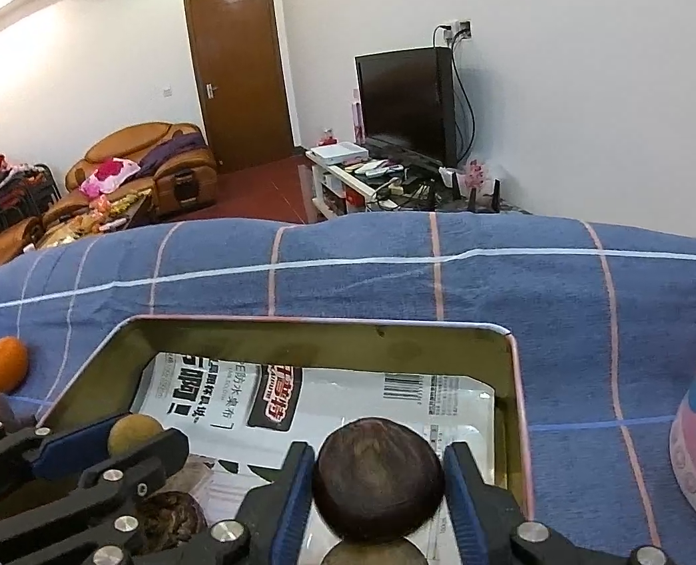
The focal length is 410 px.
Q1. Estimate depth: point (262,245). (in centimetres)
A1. approx. 24 cm

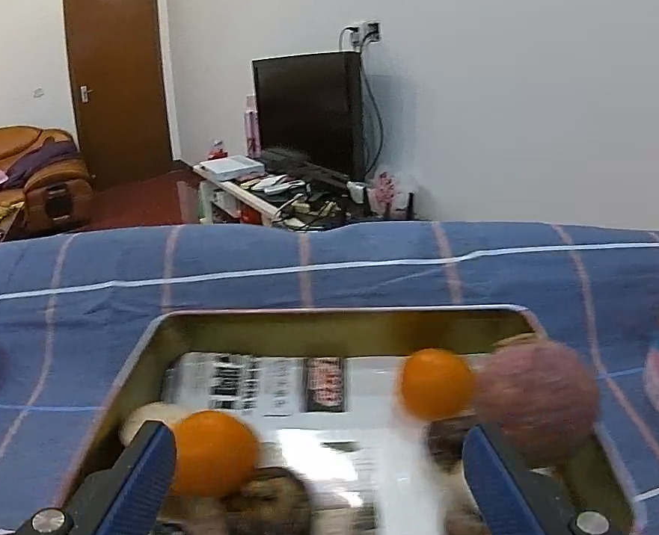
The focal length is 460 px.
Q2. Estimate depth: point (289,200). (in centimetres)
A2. approx. 161 cm

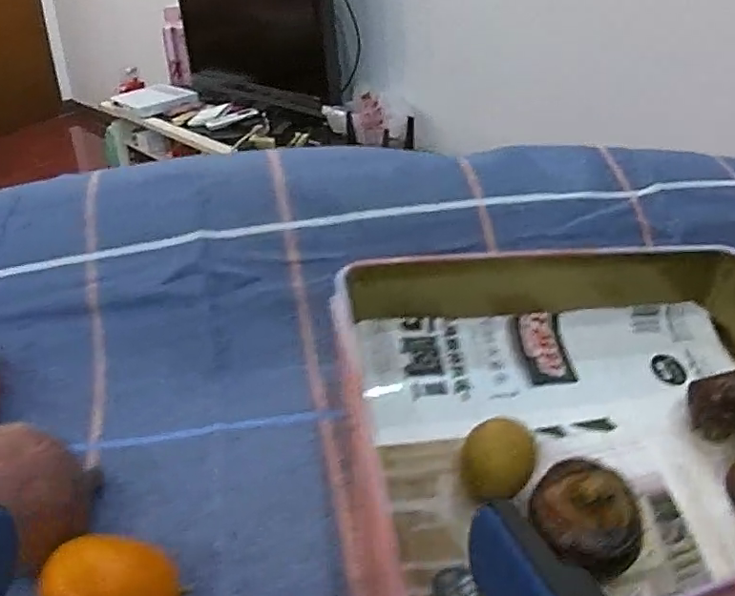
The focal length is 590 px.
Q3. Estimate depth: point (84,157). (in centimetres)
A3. approx. 296 cm

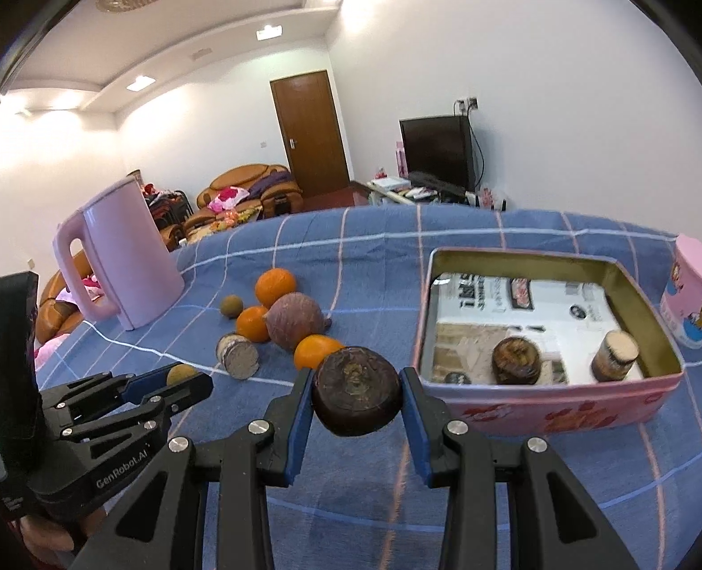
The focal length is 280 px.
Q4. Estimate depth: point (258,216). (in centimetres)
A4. approx. 215 cm

